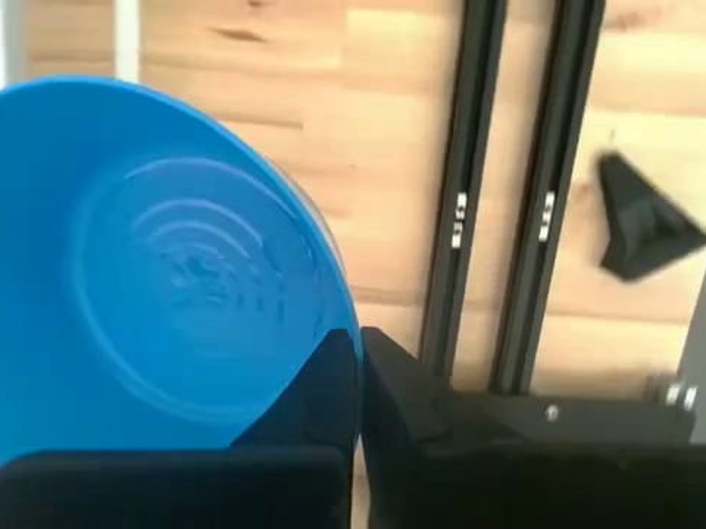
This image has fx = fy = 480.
Question: Depth to the spot at pixel <169, 222>, please. Tell me briefly.
Answer: The distance from the camera to the spot at pixel <169, 222> is 0.151m.

Question: Depth to the spot at pixel <434, 306>, please. Tell me briefly.
Answer: The distance from the camera to the spot at pixel <434, 306> is 0.322m.

Question: Depth to the spot at pixel <411, 116>, please. Tell me briefly.
Answer: The distance from the camera to the spot at pixel <411, 116> is 0.310m.

Question: Depth to the spot at pixel <458, 60>, please. Tell me briefly.
Answer: The distance from the camera to the spot at pixel <458, 60> is 0.303m.

Question: Depth to the spot at pixel <183, 187>, please. Tell me briefly.
Answer: The distance from the camera to the spot at pixel <183, 187> is 0.146m.

